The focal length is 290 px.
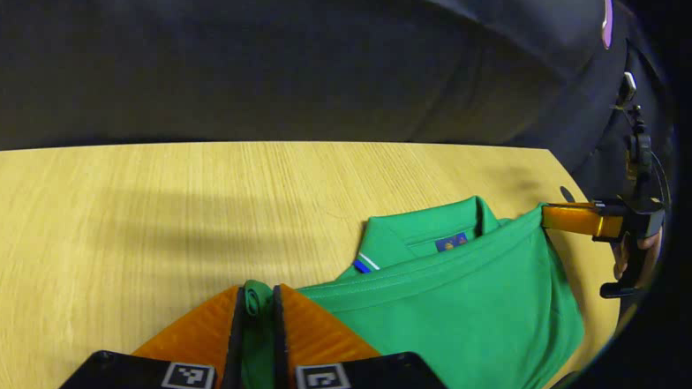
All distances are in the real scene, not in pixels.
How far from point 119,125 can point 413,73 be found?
0.26m

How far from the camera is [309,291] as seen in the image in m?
0.16

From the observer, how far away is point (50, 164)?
0.443 ft

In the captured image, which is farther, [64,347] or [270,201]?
[270,201]

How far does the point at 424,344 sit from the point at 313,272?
0.306ft

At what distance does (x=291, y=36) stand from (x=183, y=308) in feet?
0.69

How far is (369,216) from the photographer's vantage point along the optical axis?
0.22 meters

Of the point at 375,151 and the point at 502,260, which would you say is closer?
the point at 502,260

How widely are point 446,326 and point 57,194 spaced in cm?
30.0

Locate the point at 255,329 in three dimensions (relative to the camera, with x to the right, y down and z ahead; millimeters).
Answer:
(-40, 78, 121)

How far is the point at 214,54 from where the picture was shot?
156 millimetres

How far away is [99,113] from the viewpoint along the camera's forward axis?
14.9cm

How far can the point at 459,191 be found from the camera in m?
0.29

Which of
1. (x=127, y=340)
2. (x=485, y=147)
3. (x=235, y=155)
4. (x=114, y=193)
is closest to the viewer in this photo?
(x=127, y=340)

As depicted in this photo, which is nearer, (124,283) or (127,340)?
(127,340)

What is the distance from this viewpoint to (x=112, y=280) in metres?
0.12

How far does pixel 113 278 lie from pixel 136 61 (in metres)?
0.17

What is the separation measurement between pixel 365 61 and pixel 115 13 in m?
0.19

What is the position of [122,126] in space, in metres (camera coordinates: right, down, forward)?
(-0.178, -0.063, 0.170)

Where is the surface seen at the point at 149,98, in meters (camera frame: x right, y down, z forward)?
(-0.143, -0.083, 0.162)

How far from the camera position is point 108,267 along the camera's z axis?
0.12m

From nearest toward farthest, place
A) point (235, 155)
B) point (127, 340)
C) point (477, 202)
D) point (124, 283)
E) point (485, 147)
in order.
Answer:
point (127, 340) < point (124, 283) < point (235, 155) < point (477, 202) < point (485, 147)

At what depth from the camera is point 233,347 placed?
0.08 m
